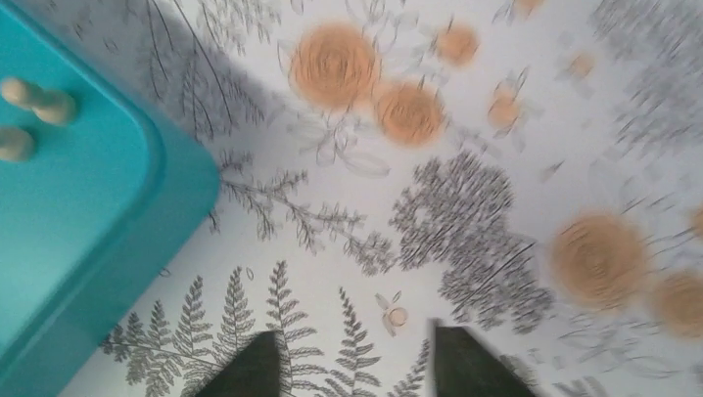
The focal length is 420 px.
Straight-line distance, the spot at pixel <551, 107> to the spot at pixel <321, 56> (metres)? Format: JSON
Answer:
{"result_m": 0.108}
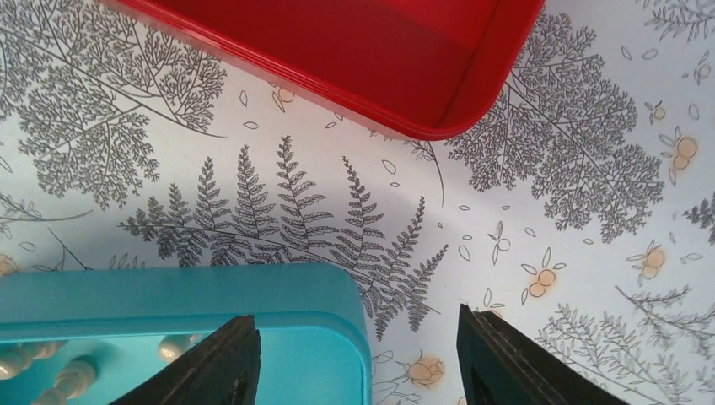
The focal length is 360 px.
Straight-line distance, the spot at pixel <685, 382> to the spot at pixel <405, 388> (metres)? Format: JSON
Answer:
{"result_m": 0.164}
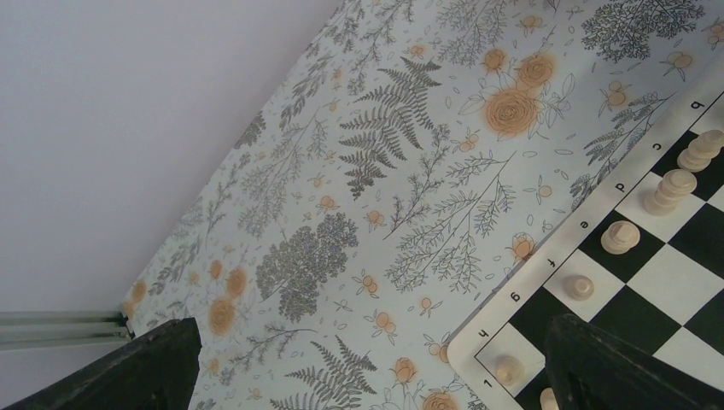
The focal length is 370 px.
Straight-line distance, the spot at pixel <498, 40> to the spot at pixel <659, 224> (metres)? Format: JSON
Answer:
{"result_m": 0.204}
